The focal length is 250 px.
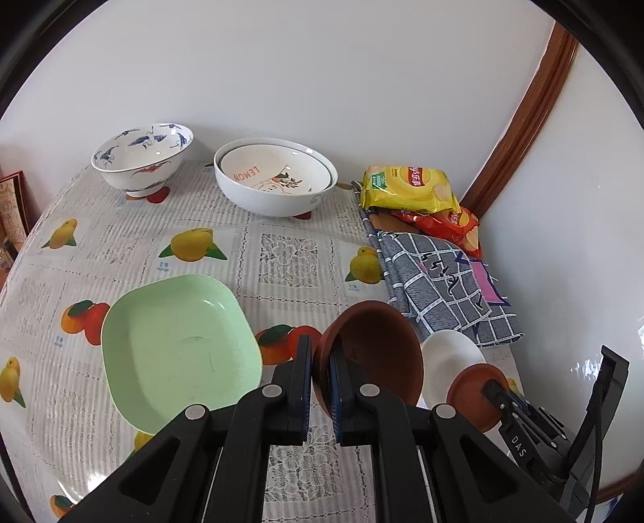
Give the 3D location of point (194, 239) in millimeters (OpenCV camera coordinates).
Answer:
(-159, -52, 288)

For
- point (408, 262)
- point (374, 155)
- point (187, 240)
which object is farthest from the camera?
point (374, 155)

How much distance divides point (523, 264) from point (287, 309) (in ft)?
1.829

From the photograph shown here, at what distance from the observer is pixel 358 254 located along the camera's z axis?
0.362 m

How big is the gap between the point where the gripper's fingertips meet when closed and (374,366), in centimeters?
3.6

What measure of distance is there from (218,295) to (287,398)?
180mm

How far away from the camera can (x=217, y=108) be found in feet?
1.143

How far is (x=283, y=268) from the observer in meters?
0.316

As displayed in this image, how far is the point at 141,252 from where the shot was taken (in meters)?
0.260

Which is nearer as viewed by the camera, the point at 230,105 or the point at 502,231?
the point at 230,105

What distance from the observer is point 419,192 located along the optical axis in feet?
1.293

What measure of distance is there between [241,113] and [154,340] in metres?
0.407

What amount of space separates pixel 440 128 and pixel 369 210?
0.274 metres

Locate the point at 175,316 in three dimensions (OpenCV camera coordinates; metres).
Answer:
(-0.142, 0.036, 0.217)

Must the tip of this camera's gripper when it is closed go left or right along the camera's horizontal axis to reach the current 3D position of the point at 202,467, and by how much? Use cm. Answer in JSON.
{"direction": "left", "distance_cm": 3.2}

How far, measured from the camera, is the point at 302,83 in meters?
0.342

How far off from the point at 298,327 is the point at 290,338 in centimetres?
1.7

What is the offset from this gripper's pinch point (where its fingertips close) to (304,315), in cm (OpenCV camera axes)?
(-1.6, 0.6, 15.3)

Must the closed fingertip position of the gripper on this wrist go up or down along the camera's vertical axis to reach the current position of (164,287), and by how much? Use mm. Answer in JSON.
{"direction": "up", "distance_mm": 28}

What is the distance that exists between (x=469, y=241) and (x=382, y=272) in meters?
0.212

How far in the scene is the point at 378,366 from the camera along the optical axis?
0.132 m

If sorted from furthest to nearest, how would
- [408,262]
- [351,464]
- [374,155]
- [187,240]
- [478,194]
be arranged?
1. [478,194]
2. [374,155]
3. [408,262]
4. [187,240]
5. [351,464]

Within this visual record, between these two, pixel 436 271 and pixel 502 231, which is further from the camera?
pixel 502 231

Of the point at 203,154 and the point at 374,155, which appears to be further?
the point at 374,155

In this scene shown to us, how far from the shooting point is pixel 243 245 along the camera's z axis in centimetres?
31.2

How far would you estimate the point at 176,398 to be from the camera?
0.577ft

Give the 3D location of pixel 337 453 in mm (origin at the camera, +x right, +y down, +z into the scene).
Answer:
(19, 169, 199)
